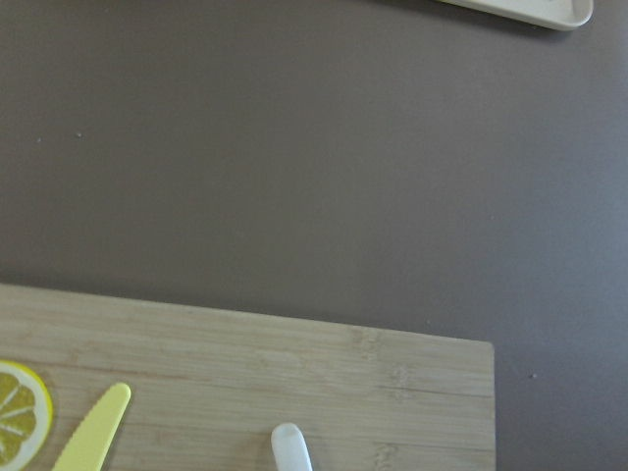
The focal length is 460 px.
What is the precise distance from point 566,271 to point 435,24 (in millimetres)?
216

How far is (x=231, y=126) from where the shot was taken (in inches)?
11.91

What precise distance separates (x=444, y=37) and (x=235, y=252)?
0.790ft

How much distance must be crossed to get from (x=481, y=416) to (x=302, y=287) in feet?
0.437

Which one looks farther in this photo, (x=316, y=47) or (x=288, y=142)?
(x=316, y=47)

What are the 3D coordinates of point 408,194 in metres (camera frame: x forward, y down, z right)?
(0.319, -0.030, 0.066)

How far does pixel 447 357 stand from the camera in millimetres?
281

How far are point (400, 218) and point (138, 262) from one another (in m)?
0.170

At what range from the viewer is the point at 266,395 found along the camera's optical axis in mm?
251

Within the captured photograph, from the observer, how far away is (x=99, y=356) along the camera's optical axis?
23.6cm

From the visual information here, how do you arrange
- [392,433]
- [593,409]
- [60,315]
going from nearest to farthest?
1. [60,315]
2. [392,433]
3. [593,409]

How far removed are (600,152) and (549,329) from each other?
6.23 inches

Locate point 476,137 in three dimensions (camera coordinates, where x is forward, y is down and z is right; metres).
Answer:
(0.345, -0.076, 0.122)

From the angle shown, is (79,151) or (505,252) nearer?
(79,151)

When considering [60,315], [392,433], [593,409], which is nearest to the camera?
[60,315]

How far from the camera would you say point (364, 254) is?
0.300 meters

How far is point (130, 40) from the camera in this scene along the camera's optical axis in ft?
0.991

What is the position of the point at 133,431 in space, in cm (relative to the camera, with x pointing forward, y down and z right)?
(23.1, 9.8, -9.1)

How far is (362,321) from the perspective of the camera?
288 mm

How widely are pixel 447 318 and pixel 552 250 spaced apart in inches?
4.02

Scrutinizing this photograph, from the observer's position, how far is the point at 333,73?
0.331 meters

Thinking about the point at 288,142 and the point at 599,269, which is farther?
the point at 599,269

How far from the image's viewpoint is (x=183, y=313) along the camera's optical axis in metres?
0.252
